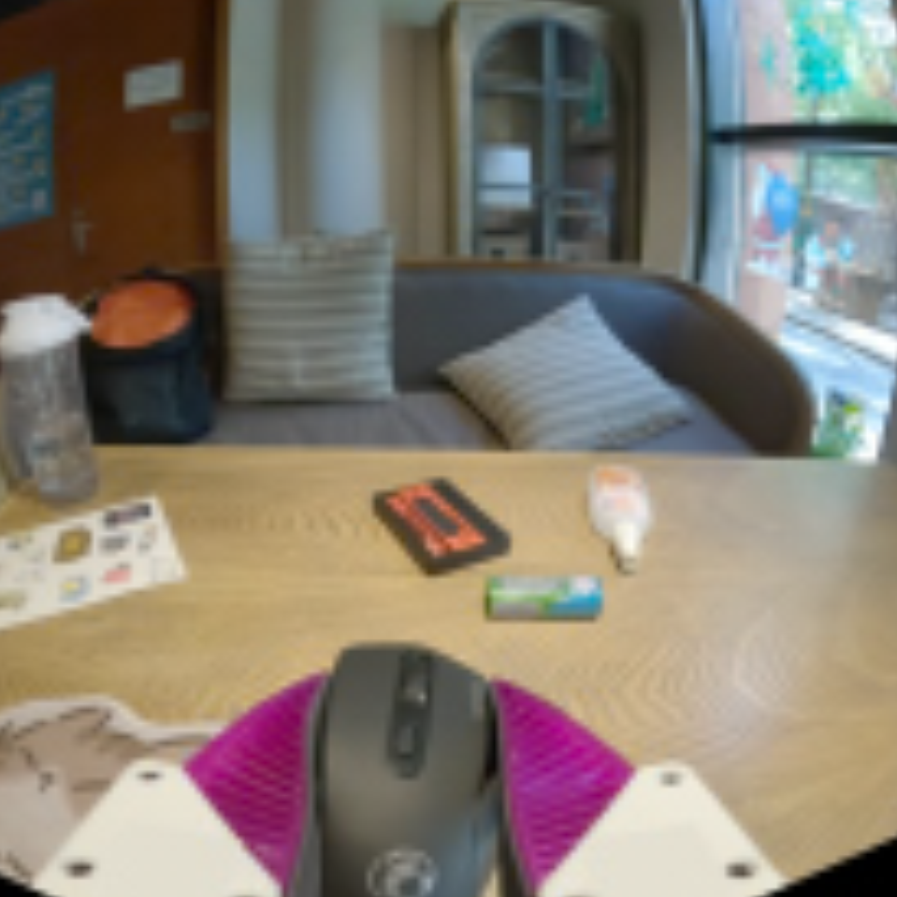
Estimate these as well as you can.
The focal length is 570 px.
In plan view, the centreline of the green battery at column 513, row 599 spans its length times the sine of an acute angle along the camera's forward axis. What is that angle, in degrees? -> 2
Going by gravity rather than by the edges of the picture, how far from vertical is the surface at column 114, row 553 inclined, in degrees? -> 89
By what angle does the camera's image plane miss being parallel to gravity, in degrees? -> 25
